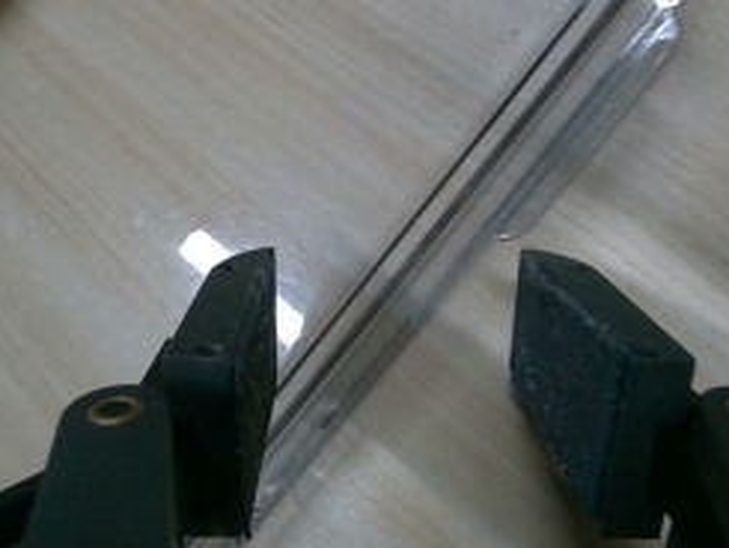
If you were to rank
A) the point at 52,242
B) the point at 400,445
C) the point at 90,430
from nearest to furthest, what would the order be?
the point at 90,430 → the point at 400,445 → the point at 52,242

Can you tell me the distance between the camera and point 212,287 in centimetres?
8.5

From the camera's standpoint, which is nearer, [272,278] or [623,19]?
[272,278]

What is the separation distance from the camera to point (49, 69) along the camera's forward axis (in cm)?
15.2

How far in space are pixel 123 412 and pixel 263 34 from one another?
9.7 cm

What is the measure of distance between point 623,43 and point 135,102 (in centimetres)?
10.2

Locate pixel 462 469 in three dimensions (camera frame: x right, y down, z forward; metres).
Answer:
(0.017, 0.033, 0.112)

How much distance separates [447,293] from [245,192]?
4.7 cm

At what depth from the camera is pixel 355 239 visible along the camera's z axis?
12.4 cm

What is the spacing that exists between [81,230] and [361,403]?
7.4cm

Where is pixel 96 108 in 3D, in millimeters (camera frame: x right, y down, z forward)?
(-62, -38, 146)

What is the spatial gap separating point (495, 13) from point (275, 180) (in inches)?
2.11

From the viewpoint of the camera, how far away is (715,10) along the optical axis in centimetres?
11.4

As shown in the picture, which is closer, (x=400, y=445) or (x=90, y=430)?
(x=90, y=430)

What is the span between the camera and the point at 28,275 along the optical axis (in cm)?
14.3

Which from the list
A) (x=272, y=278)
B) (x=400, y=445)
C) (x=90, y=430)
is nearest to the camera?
(x=90, y=430)

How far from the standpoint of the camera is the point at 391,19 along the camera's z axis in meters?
0.130

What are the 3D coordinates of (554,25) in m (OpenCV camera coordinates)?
(0.035, -0.046, 0.121)

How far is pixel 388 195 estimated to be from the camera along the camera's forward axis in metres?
0.124

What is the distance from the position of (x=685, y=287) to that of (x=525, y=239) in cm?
2.7

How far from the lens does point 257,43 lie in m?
0.137

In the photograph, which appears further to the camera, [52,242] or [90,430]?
[52,242]

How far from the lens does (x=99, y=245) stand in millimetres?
139
